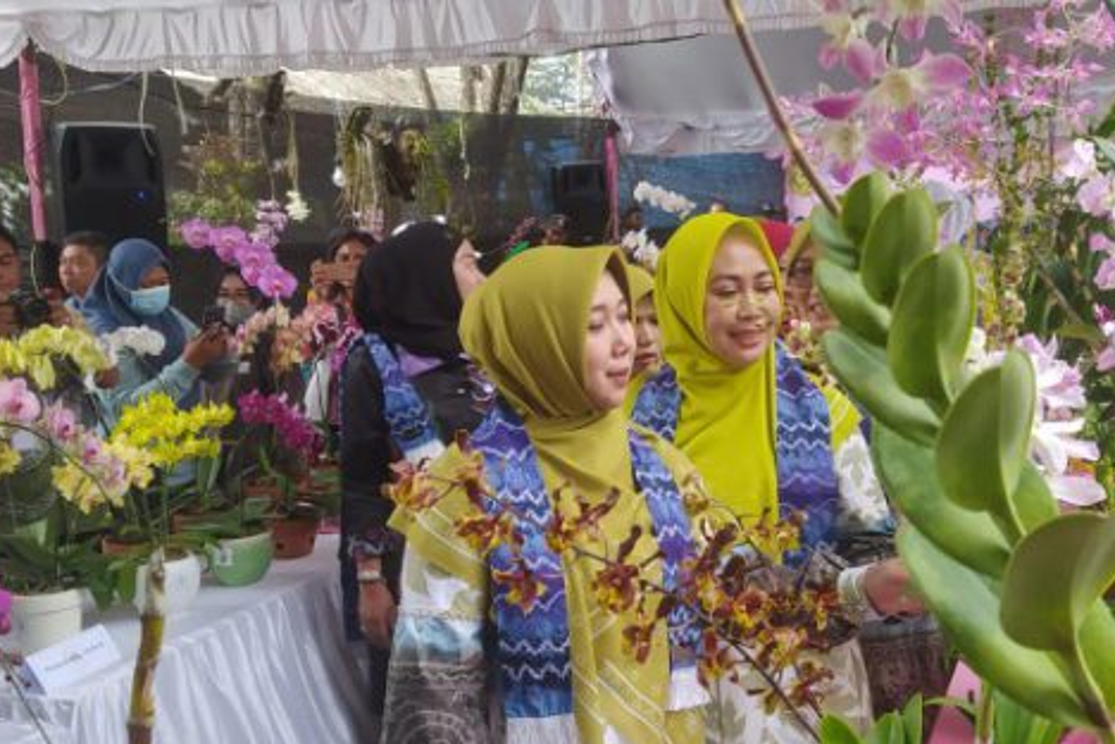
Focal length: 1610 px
- Please check if the person holding camera @ (156, 313)'s width goes beyond 0.99 meters.
a. Yes
b. No
- b
- Given the woman in yellow hijab @ (765, 478) and the person holding camera @ (156, 313), return the one farther from the camera.
a. the person holding camera
b. the woman in yellow hijab
- a
- Now find how far the yellow headscarf @ (592, 463) is from the woman in yellow hijab @ (765, 478).
a. 0.45 meters
b. 0.21 meters
- a
